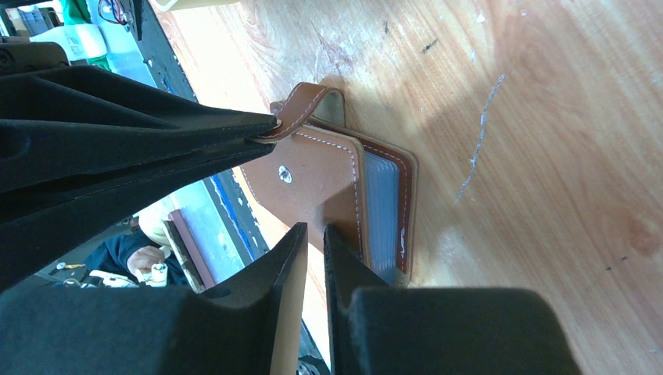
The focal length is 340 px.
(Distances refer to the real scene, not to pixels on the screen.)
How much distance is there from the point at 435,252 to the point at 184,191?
547mm

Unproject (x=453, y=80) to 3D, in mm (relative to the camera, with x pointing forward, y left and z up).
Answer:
(99, -37, 31)

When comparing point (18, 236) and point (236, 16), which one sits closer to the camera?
point (18, 236)

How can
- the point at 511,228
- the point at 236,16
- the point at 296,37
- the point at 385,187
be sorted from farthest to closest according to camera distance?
the point at 236,16
the point at 296,37
the point at 385,187
the point at 511,228

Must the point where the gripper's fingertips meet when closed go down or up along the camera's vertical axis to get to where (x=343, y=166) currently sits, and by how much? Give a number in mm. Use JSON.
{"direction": "up", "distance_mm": 26}

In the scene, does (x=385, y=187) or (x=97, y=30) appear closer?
(x=385, y=187)

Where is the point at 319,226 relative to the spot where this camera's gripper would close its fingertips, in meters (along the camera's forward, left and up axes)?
(0.003, -0.002, 0.001)

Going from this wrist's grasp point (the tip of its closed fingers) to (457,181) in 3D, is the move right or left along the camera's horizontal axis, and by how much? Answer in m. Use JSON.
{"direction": "right", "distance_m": 0.049}

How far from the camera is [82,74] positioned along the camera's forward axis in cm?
12.6

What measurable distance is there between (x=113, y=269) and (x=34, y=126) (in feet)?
3.474

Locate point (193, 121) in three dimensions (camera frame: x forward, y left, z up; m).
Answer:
(0.121, 0.049, 0.023)

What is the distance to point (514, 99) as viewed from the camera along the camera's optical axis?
0.087 meters

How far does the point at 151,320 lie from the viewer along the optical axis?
32 mm

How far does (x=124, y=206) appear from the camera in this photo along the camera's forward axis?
0.332 ft

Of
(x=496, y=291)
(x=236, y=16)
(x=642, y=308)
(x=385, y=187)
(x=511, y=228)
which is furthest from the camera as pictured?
(x=236, y=16)

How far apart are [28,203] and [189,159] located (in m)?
0.043

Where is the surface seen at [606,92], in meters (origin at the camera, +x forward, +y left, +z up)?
(0.071, -0.059, 0.020)

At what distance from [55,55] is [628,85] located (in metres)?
0.174

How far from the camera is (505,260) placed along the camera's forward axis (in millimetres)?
107

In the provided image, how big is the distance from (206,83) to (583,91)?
0.895 feet

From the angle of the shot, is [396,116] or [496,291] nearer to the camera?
[496,291]

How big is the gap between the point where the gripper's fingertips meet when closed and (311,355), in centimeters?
22.5

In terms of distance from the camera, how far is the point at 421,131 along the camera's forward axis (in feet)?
0.380

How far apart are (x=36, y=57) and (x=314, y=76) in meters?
0.103

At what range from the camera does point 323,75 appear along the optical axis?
5.87 inches

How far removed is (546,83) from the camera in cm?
7.9

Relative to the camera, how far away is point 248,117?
0.421 ft
